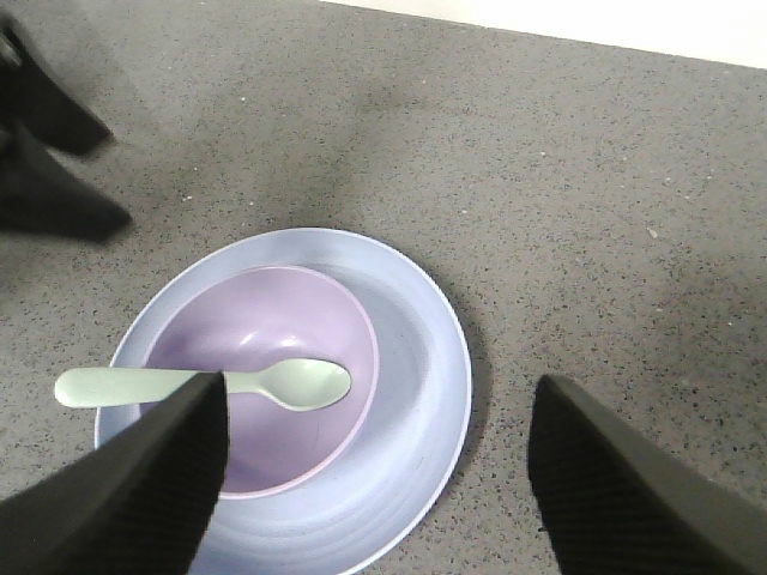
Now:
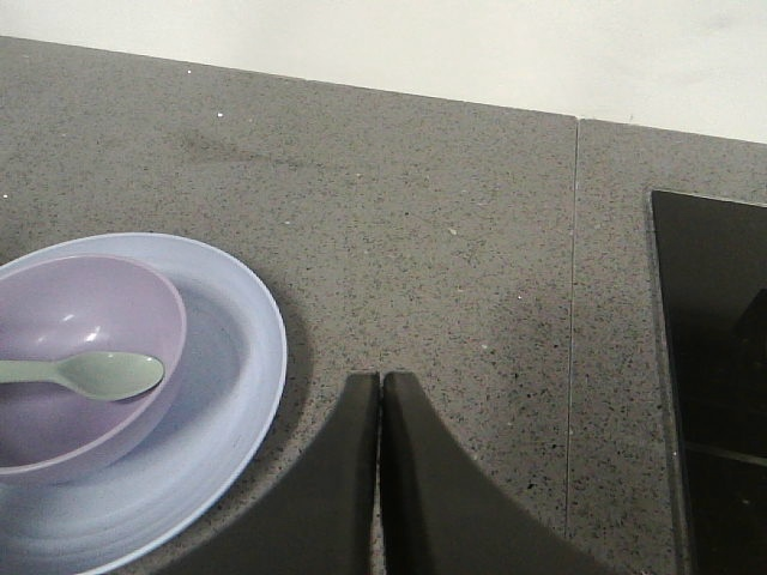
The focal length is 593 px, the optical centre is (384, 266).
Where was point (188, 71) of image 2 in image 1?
[359, 19]
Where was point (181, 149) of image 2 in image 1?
[355, 117]
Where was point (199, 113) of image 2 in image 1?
[371, 72]
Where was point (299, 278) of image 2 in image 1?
[477, 280]
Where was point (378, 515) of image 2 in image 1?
on the gripper
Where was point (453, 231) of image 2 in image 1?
[652, 232]
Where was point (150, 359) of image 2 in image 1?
[338, 369]
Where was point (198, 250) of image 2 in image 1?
[379, 251]
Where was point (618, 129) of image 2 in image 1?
out of view
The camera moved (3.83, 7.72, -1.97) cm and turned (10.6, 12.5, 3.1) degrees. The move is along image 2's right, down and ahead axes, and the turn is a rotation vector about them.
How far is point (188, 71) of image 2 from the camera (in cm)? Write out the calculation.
Match in image 1: (359, 19)
Lens distortion: small
Corrected for the turn = (359, 19) rotated by (-10.6, -12.5, -3.1) degrees = (221, 139)
Disparity in y = 139 - 71 = 68 px
Pixels from centre = 139 - 266 = -127 px
Depth = (focal length * move down - pixels from centre * move ahead) / disparity = (593 * 7.72 - (-127) * (-1.97)) / 68 = (4577.96 - 250.19) / 68 = 4327.77 / 68 = 63.6 cm
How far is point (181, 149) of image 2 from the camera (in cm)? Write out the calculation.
Match in image 1: (355, 117)
Lens distortion: small
Corrected for the turn = (355, 117) rotated by (-10.6, -12.5, -3.1) degrees = (219, 232)
Disparity in y = 232 - 149 = 83 px
Pixels from centre = 232 - 266 = -34 px
Depth = (focal length * move down - pixels from centre * move ahead) / disparity = (593 * 7.72 - (-34) * (-1.97)) / 83 = (4577.96 - 66.98) / 83 = 4510.98 / 83 = 54.3 cm
